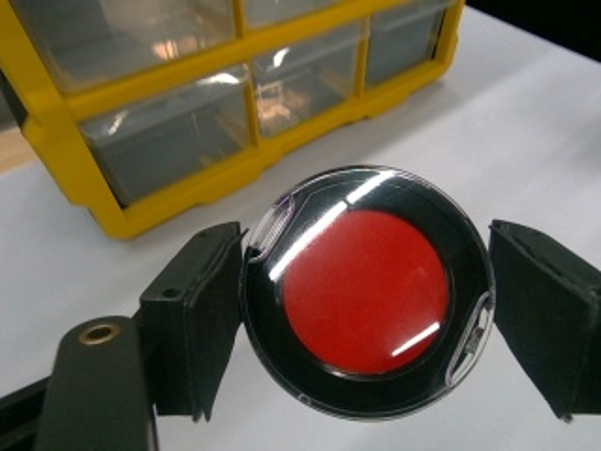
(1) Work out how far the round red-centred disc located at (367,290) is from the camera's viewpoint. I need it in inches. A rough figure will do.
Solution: 3 in
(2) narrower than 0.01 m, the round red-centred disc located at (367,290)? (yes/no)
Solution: No
